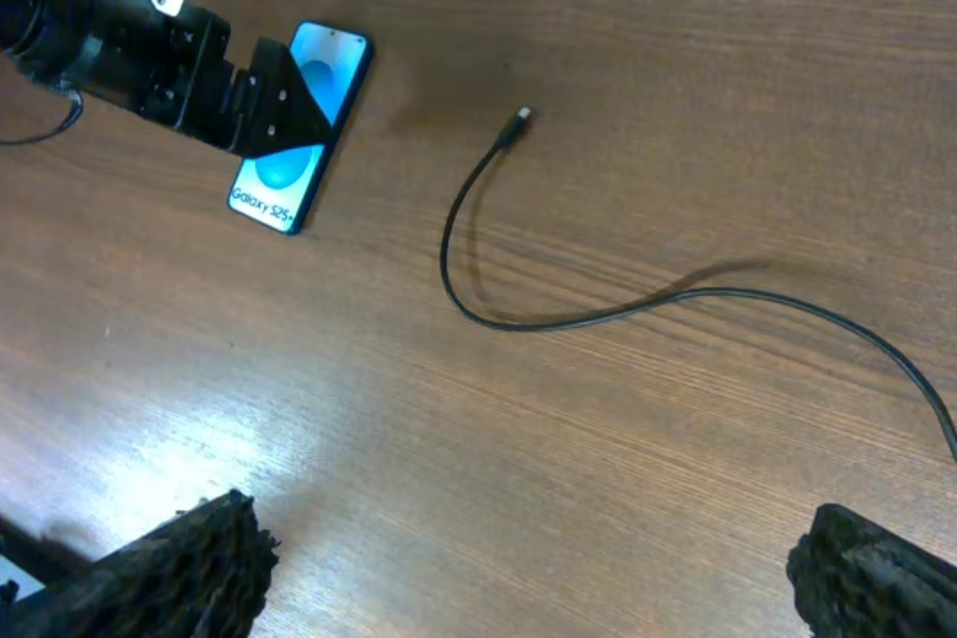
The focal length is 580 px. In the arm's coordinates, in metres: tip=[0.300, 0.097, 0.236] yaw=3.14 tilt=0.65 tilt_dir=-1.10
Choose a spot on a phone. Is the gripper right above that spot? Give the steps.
Phone: pixel (280, 178)
Spot straight below the gripper: (678, 436)
Offset right in the picture ~ -0.286 m
Offset up in the picture ~ 0.184 m
Picture right, in the arm's axes = (cos(yaw), sin(yaw)) = (cos(3.14), sin(3.14)) = (-1.000, 0.002)
Picture up, in the arm's axes = (-sin(yaw), cos(yaw)) = (-0.002, -1.000)
Move = offset right * picture right + offset up * picture up = -0.286 * (-1.000, 0.002) + 0.184 * (-0.002, -1.000) = (0.286, -0.185) m
Goal = tip + move = (0.300, 0.097) + (0.286, -0.185) = (0.586, -0.088) m
Length of the move = sqrt(0.286**2 + (-0.185)**2) = 0.341 m
Lined up (within 0.02 m)? 0.341 >= 0.02, so no
